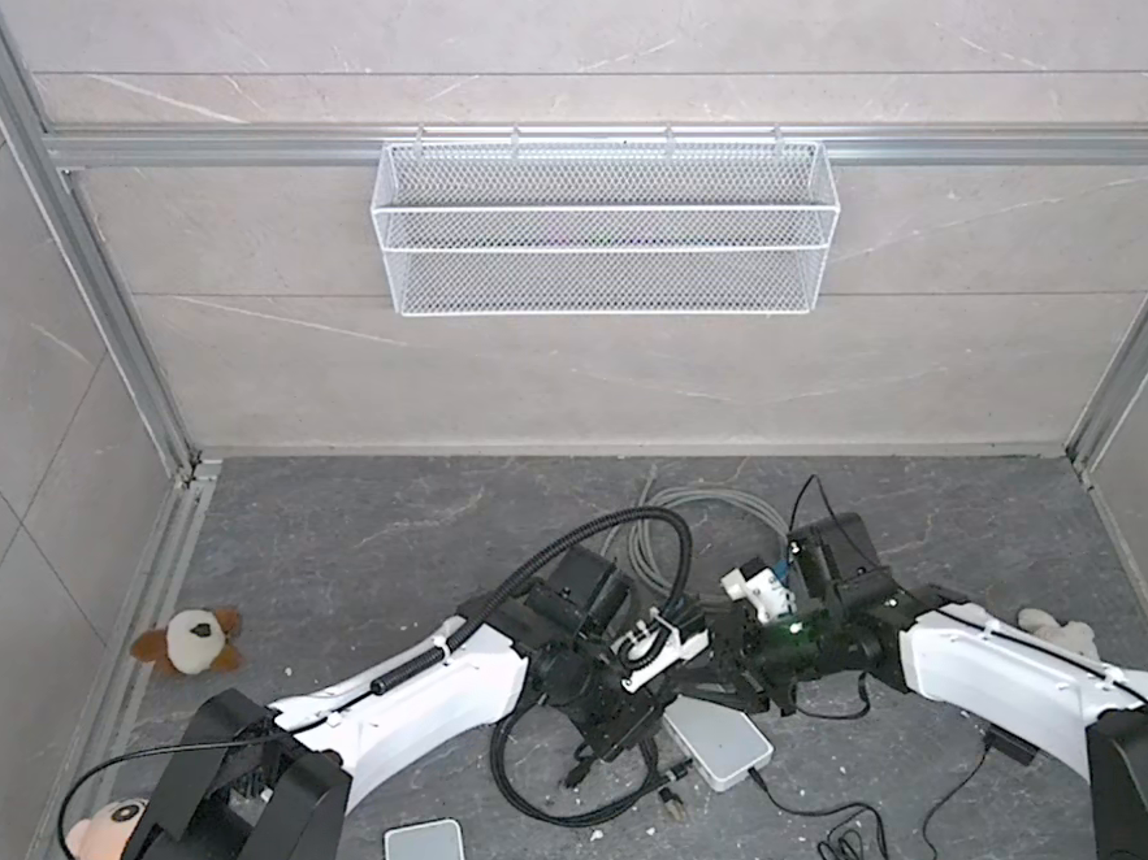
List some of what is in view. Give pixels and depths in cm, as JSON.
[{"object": "white wire mesh basket", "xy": [515, 204], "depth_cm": 94.2}, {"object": "brown white plush toy", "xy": [194, 642], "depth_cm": 101.9}]
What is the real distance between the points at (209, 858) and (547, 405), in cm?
80.9
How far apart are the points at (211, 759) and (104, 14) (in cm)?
72.6
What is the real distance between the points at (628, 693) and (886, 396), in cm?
61.7
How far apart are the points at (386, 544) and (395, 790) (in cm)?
32.4
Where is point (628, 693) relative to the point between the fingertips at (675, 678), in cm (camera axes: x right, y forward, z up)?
-4.7, -9.1, 0.2
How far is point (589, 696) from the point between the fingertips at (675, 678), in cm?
14.7
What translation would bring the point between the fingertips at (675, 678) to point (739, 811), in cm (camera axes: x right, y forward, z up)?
6.5, 3.7, -13.5
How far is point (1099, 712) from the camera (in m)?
0.525
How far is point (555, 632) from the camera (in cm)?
66.7
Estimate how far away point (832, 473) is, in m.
1.221
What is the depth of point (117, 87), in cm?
91.3
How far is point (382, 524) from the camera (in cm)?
116.3
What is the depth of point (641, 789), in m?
0.931
